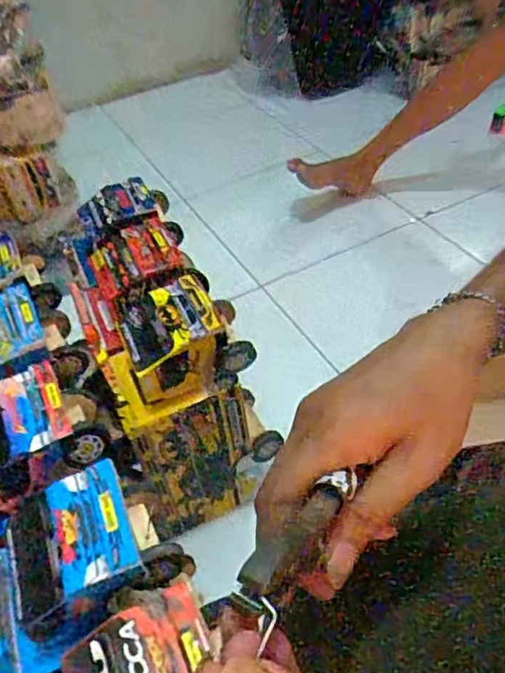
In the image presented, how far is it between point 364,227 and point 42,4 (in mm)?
806

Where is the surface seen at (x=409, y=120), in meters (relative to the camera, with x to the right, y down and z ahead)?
(0.335, -0.461, 1.222)

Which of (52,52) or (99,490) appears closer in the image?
(99,490)

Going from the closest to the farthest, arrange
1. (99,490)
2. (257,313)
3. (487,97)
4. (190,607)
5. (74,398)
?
(99,490) → (74,398) → (190,607) → (257,313) → (487,97)

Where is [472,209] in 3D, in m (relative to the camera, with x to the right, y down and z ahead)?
(0.484, -0.280, 1.254)

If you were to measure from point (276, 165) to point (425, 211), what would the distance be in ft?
1.410

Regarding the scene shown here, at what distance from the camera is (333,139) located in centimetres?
152.8

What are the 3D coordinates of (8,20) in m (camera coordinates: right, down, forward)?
(-0.334, -0.433, 0.788)

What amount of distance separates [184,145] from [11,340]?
1248mm

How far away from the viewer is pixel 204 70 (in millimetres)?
1500

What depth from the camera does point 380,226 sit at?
1219 mm

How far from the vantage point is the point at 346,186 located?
1.285 m

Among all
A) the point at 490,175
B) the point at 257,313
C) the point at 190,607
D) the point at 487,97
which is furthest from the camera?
the point at 490,175

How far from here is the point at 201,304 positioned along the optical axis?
2.021ft

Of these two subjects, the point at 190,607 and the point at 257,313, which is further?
the point at 257,313

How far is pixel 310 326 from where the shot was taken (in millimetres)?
1158

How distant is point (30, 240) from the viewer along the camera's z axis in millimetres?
1029

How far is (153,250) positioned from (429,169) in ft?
2.884

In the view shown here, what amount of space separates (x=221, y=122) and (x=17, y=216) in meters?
0.794

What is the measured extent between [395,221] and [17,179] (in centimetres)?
74.3

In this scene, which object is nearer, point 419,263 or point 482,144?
point 419,263

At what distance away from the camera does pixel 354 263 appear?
3.905 ft

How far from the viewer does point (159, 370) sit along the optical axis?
0.590m
